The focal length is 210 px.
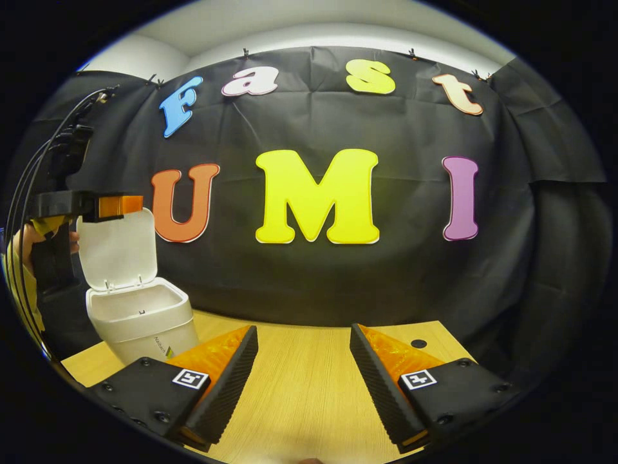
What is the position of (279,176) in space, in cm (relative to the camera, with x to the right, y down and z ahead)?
(-8.8, -18.8, 58.4)

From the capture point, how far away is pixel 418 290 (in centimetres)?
57.7

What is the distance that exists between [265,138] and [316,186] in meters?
0.254

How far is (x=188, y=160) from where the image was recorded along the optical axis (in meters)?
0.623

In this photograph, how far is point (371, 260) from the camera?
57.1cm

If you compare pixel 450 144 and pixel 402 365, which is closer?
pixel 402 365

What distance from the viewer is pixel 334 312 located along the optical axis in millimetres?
626

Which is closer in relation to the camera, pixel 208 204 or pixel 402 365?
pixel 402 365

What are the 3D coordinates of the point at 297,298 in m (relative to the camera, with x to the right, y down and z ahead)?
(-0.036, 0.244, 0.627)

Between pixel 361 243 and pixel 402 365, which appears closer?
pixel 402 365

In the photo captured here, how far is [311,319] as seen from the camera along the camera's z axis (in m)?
0.643

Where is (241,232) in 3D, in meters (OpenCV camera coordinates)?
(-0.210, 0.003, 0.616)

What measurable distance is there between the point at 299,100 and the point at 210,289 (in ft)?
2.690

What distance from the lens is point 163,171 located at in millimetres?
631

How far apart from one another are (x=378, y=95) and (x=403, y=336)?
0.940 metres

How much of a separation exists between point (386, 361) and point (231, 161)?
2.286 feet

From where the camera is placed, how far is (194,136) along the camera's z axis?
24.29 inches

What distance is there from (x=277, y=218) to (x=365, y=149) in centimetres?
35.2

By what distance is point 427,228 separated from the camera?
539 mm

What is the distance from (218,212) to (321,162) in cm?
37.3

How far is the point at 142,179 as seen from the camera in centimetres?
64.2
